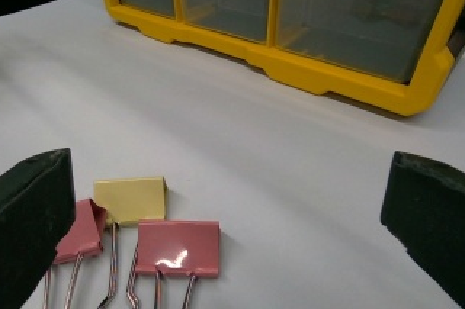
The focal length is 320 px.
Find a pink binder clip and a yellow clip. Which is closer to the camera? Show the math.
Pink binder clip: at (178, 242), depth ≈ 16.0 cm
Yellow clip: at (131, 196), depth ≈ 18.3 cm
Compare the depths: 16.0 < 18.3
Answer: pink binder clip
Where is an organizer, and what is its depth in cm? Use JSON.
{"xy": [340, 23], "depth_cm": 24.0}
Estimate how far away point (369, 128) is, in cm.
23.0
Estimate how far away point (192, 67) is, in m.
0.325
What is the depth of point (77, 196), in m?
0.204
